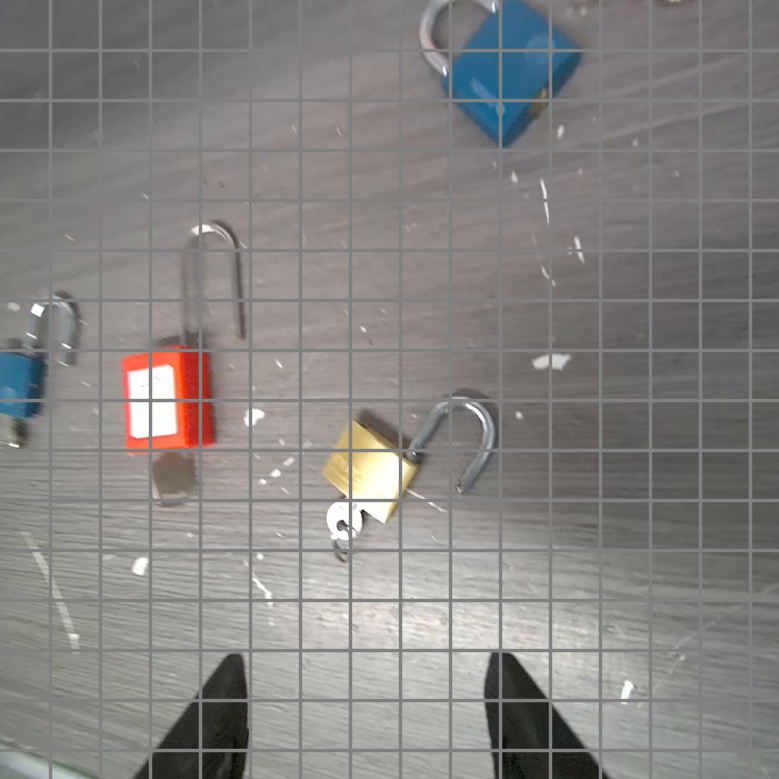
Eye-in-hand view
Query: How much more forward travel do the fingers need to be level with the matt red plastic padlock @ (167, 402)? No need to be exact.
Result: Around 137 mm.
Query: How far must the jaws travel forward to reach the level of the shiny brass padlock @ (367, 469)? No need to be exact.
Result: Around 101 mm.
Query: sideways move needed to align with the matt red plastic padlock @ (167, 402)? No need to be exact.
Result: Left 93 mm.
